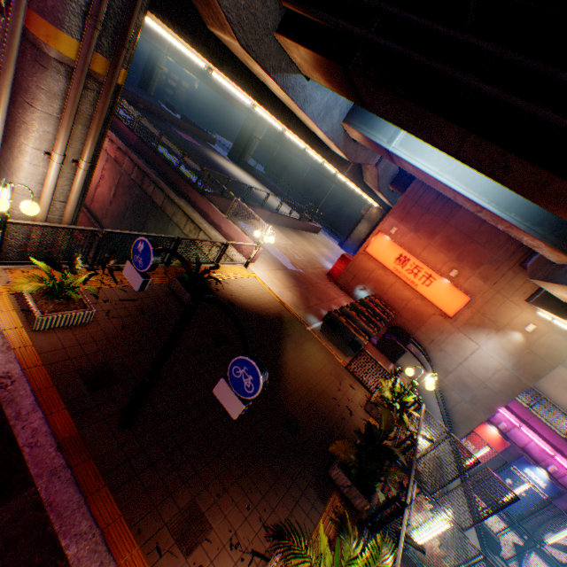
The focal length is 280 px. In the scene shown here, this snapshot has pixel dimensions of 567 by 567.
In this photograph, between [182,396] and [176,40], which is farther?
[176,40]

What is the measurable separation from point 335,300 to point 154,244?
46.7 ft

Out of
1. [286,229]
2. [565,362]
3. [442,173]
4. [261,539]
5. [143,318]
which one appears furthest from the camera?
[565,362]

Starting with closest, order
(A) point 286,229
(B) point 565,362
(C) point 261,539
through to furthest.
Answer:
(C) point 261,539 < (A) point 286,229 < (B) point 565,362

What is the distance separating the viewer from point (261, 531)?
5129 mm

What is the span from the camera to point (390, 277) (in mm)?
18781

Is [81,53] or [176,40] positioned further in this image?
[176,40]

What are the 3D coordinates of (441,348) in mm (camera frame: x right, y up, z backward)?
(9788, -4030, -17547)

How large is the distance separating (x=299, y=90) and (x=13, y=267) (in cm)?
947

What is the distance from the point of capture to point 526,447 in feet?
62.7

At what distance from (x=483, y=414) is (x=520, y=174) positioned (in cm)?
1629

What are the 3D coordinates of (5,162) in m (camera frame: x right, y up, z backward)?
(-6.24, 2.72, -6.37)

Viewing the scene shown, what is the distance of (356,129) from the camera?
38.8 feet

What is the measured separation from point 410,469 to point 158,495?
568 cm

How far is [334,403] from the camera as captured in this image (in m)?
9.31

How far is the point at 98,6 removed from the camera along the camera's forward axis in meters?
5.09

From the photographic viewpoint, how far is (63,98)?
585 centimetres

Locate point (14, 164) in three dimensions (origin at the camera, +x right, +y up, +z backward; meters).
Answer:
(-5.88, 2.61, -6.20)

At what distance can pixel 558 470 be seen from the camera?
1836cm

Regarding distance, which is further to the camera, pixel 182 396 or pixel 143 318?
pixel 143 318

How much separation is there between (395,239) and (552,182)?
13.5m

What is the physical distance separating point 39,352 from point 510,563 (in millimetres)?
26816

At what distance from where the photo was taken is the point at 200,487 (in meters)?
5.13
